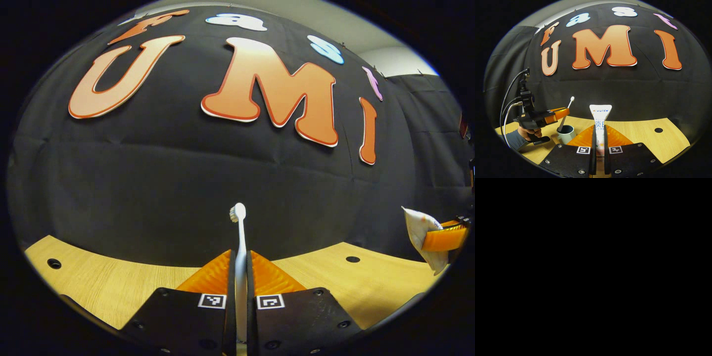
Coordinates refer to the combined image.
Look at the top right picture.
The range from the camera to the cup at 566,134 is 0.232 metres.
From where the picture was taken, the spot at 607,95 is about 0.420 metres away.
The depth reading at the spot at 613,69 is 0.374 metres.
